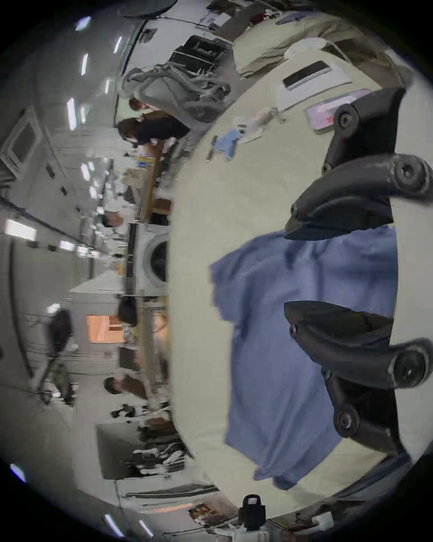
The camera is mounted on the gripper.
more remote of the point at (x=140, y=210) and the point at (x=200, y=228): point at (x=140, y=210)
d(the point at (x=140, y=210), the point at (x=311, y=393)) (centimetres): 143.3
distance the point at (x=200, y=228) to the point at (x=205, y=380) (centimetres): 55.9
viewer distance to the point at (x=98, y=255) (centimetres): 612.4
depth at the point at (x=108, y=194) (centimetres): 578.5
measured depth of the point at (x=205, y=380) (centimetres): 48.9
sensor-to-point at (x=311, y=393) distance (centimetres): 18.3
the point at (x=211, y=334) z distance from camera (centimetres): 47.2
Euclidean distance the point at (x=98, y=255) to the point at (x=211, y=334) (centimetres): 791.0
